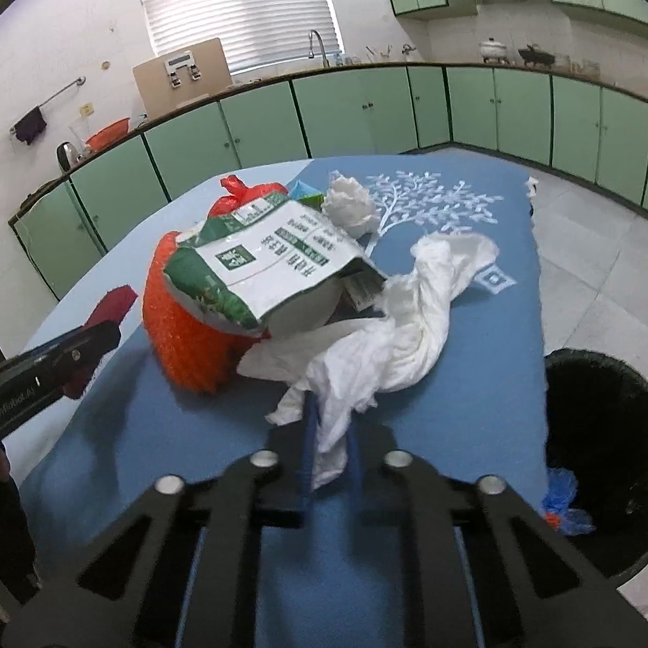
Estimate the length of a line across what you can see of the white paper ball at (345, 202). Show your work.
Actual size ≈ 5.2 cm
Edges: (327, 189), (379, 227)
Apparent size = sqrt((379 - 327)^2 + (227 - 189)^2) = 64 px
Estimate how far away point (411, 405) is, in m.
0.133
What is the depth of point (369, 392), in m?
0.112
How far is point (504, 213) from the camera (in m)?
0.237
